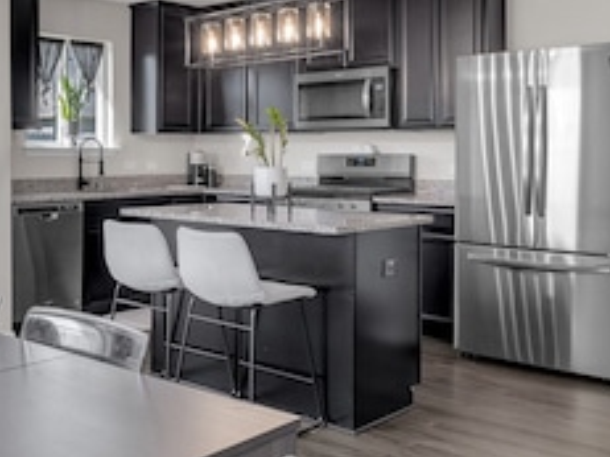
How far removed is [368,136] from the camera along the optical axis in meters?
6.62

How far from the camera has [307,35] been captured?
406 centimetres

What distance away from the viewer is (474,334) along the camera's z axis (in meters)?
5.32

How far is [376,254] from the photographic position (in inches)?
154

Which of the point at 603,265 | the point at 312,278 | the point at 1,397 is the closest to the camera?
the point at 1,397

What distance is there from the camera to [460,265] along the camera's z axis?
5.33m

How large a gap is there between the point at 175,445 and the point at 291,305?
2.68 m

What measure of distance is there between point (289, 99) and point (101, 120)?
1.57 meters

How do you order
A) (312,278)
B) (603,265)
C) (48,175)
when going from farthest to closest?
(48,175) → (603,265) → (312,278)

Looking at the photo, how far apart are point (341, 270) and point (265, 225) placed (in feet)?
1.26

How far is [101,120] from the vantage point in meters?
6.68

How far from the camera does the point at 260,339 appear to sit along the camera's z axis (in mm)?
4194

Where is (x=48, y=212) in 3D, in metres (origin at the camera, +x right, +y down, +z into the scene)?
(-1.78, -0.10, 5.46)

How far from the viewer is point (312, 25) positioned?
404 centimetres

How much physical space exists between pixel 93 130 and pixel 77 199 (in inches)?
44.5

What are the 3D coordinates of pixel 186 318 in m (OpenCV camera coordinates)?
(-0.62, 0.45, 4.17)

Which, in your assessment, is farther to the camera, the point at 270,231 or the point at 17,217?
the point at 17,217

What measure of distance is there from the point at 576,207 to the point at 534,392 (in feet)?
3.38

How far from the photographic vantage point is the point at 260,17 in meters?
4.15

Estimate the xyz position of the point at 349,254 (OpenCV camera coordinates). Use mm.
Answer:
(163, 107, 3749)

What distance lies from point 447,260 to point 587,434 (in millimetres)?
1780

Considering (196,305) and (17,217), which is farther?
(17,217)
